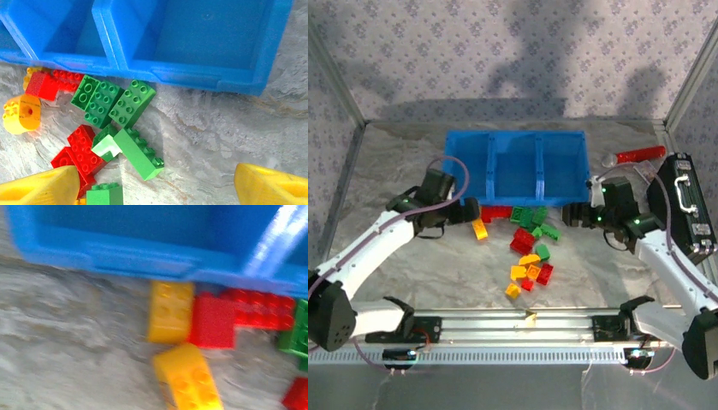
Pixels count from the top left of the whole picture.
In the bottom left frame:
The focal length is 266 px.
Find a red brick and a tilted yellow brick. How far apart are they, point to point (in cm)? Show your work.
Red brick: at (213, 320), depth ≈ 20.4 cm
Tilted yellow brick: at (188, 388), depth ≈ 18.8 cm
Gap across the image ≈ 5.3 cm
Depth gap = 20.4 - 18.8 = 1.6 cm
Total distance = sqrt(gap across the image^2 + depth gap^2) = sqrt(5.3^2 + 1.6^2) = 5.5 cm
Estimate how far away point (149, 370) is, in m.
0.221
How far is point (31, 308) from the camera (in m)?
0.198
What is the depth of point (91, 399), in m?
0.208
